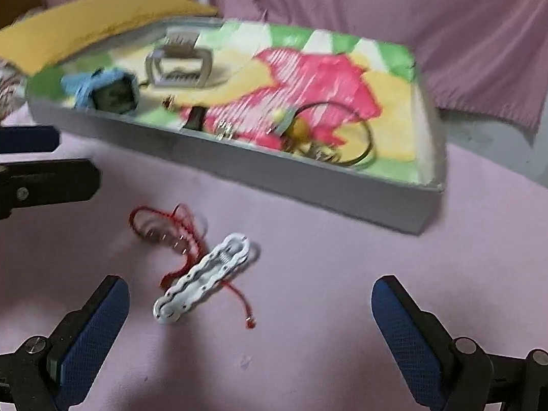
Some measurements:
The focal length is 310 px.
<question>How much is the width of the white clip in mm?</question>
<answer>around 15 millimeters</answer>
